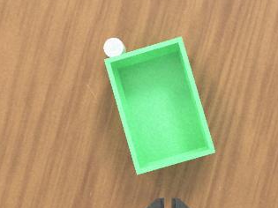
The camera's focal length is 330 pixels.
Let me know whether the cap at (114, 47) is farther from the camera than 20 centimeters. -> yes
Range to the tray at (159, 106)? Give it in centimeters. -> roughly 29.8 centimeters
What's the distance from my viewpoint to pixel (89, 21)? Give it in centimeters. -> roughly 31.4 centimeters
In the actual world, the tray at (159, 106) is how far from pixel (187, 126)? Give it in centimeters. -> roughly 3.2 centimeters
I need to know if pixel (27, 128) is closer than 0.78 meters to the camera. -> yes
